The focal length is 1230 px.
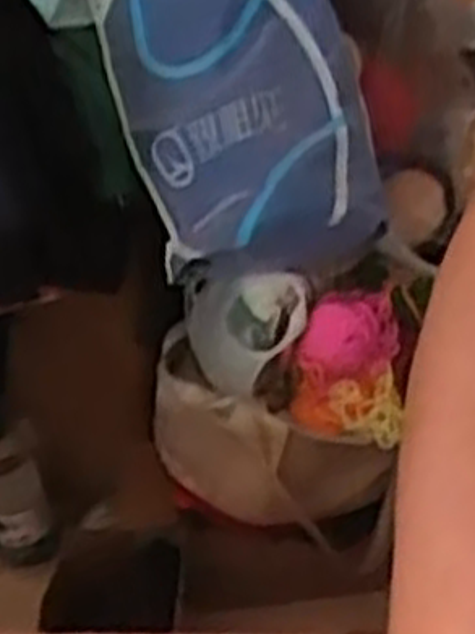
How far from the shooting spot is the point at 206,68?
37.04 inches

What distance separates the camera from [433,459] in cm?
39.1

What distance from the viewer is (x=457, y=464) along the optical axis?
0.386 meters

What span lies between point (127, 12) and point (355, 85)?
0.186 metres

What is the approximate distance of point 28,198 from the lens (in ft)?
3.033

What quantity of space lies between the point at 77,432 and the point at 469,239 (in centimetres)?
81.0

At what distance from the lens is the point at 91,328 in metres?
1.064

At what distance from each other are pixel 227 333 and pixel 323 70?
20.5 cm

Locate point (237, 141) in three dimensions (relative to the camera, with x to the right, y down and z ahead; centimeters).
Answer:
(0.0, -12.5, 91.1)

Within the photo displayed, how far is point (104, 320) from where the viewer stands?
1065 mm

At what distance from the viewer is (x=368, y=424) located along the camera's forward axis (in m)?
0.936

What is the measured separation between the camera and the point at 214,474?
1.046 m

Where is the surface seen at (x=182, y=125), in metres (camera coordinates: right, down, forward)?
(-0.041, -0.140, 0.938)

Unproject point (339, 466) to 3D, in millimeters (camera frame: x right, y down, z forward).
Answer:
(87, 126, 1036)

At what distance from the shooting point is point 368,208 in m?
0.920

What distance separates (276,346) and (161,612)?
11.88 inches
